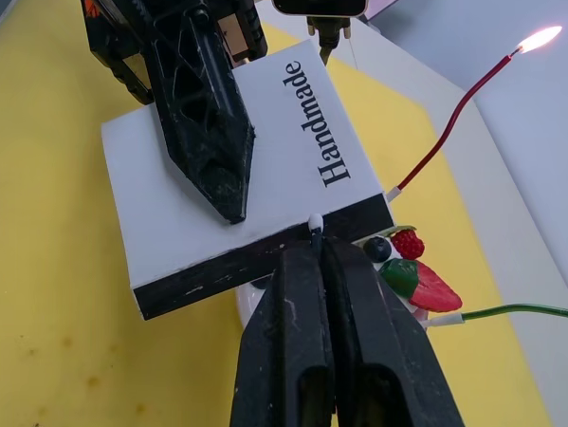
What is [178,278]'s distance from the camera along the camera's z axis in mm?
118

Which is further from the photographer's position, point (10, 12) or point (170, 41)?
point (10, 12)

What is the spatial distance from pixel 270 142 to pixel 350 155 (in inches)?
1.08

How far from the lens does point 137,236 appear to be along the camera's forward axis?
0.12 m

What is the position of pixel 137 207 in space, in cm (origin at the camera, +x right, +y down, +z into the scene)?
(-4.9, -0.2, 12.5)

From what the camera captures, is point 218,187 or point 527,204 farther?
point 527,204

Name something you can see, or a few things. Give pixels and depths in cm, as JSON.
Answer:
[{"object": "match", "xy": [314, 220], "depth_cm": 11.3}]

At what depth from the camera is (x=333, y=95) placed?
13.3cm

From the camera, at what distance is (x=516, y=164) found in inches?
28.70

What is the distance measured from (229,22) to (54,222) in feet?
0.44

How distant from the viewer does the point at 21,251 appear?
17.6 cm

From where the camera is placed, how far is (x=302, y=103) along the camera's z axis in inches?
5.23

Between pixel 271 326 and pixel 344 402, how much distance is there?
0.058ft

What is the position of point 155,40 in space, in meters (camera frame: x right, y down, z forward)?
(-0.044, -0.060, 0.127)

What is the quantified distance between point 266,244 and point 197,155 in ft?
0.12

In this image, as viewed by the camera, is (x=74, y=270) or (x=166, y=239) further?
(x=74, y=270)

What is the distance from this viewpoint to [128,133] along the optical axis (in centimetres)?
13.8

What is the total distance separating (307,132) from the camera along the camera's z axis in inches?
5.06
